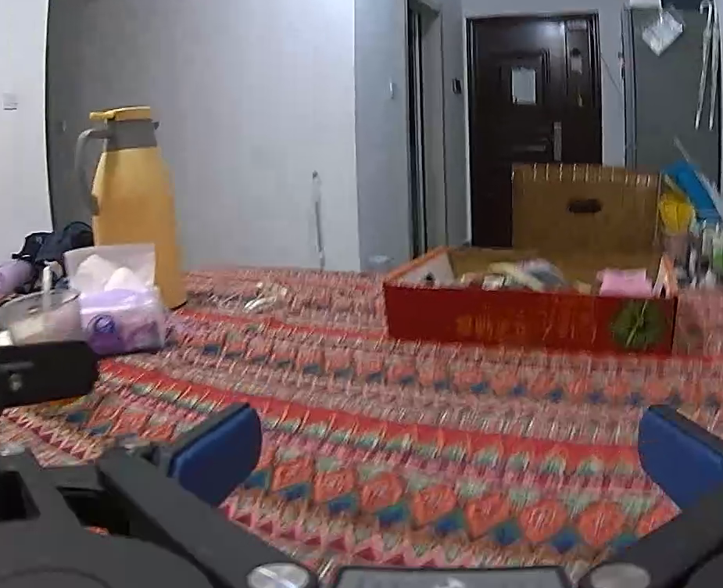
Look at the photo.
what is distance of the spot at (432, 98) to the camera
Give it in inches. 171.1
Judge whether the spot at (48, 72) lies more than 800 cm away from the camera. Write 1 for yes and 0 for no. 0
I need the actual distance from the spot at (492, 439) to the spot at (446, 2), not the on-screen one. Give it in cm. 473.3
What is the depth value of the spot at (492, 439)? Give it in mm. 429
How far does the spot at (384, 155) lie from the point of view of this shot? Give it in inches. 137.3
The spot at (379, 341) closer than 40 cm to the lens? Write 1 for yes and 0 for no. 0
